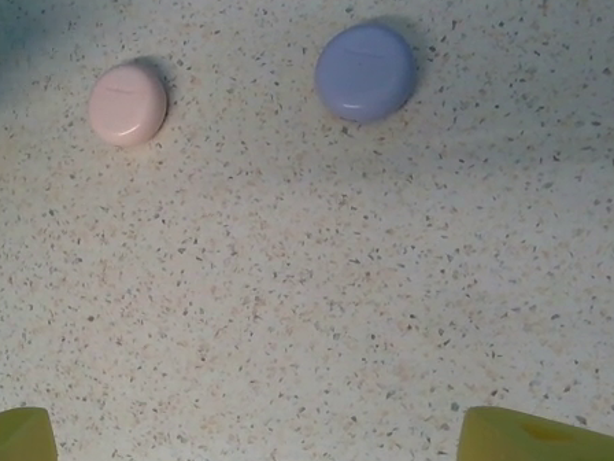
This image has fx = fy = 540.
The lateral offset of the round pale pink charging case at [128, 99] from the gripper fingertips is 7 centimetres to the left.
